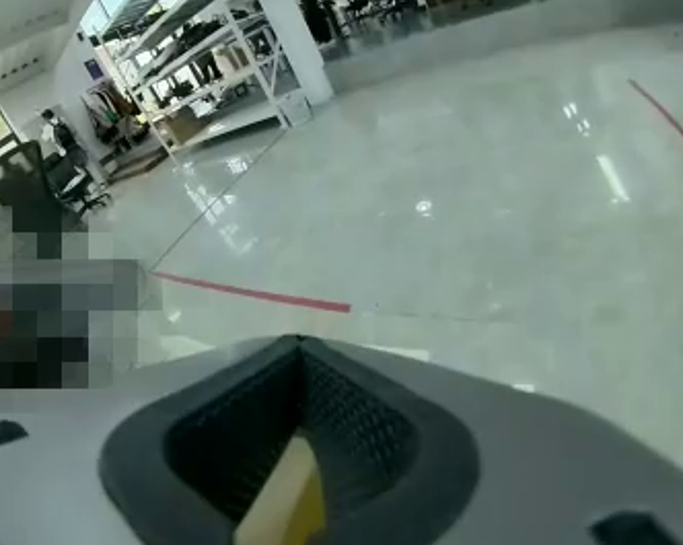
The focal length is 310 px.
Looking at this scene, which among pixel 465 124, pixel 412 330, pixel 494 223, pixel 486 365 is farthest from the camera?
pixel 465 124

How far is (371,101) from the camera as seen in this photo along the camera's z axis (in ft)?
6.790

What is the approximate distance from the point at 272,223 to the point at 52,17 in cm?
503.0

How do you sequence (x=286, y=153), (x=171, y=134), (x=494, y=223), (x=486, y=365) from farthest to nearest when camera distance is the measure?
1. (x=171, y=134)
2. (x=286, y=153)
3. (x=494, y=223)
4. (x=486, y=365)

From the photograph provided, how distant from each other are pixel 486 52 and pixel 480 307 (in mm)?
2199

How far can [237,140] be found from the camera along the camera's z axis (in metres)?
2.806

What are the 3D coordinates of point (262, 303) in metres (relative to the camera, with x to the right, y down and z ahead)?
(-0.270, 0.112, 1.071)

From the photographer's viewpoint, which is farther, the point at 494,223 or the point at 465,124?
the point at 465,124

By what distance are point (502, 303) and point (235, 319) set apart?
2.680 feet

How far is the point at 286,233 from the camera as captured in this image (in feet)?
4.286

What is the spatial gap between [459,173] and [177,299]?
1276 millimetres

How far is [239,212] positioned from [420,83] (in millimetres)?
1601

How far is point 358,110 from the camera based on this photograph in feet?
6.769

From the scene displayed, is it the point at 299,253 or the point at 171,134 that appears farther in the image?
the point at 171,134

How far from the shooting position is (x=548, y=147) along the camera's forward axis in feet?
3.330

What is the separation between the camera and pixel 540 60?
4.941 feet

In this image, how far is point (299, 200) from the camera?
57.68 inches

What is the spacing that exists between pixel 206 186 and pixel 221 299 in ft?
4.545

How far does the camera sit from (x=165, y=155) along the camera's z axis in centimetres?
389.3

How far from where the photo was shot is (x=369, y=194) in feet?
4.177

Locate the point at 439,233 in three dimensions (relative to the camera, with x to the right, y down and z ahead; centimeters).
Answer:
(31.0, -11.6, 97.7)

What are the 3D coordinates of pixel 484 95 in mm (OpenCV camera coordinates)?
(826, -929, 1483)
